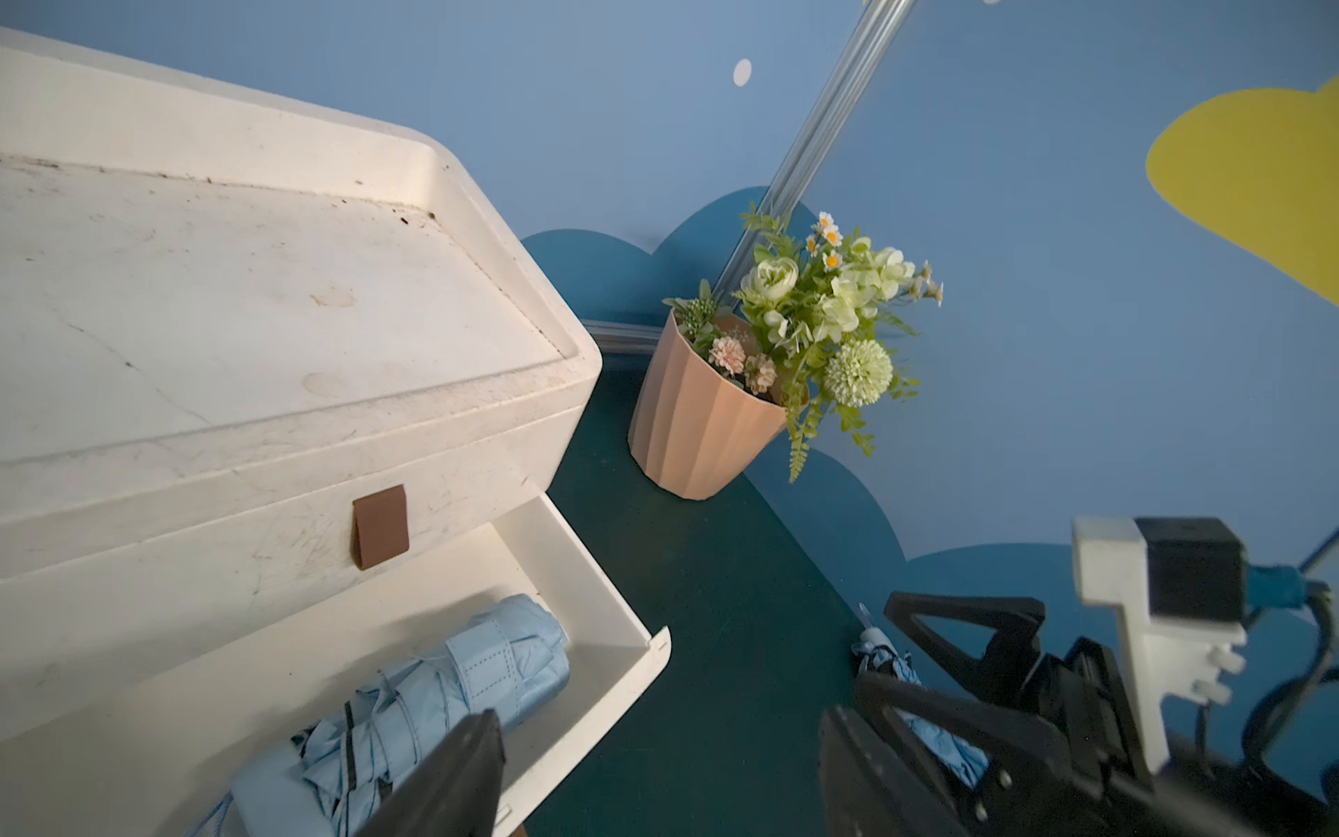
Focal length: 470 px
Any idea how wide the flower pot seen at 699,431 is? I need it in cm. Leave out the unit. 15.3
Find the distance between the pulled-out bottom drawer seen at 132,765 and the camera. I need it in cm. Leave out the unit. 20.7
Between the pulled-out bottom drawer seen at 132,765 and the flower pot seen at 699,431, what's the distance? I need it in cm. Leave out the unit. 44.7
